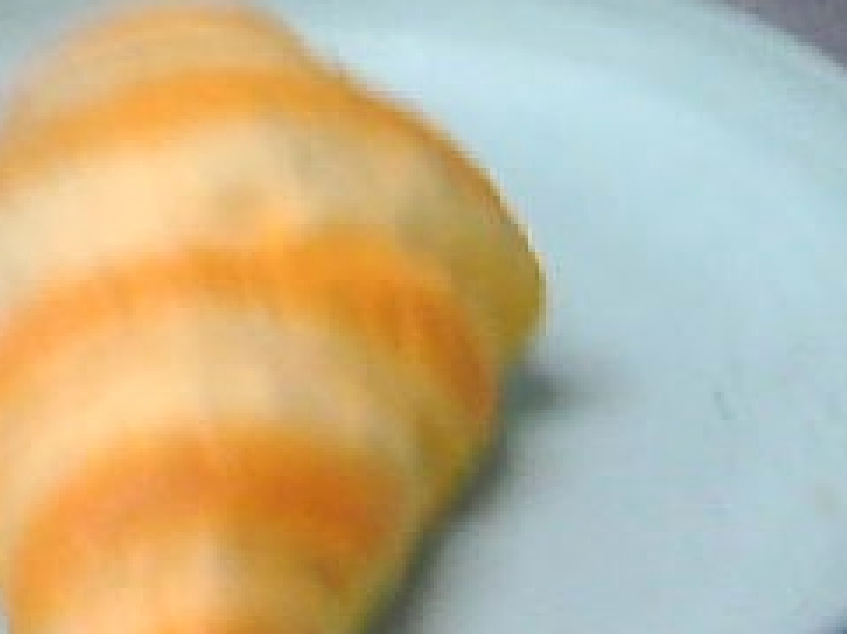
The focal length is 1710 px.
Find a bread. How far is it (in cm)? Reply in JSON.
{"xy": [211, 369], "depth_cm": 18.4}
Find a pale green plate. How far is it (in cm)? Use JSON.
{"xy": [733, 278], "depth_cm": 25.2}
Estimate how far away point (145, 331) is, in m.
0.186
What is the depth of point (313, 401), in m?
0.187
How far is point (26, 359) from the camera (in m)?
0.189
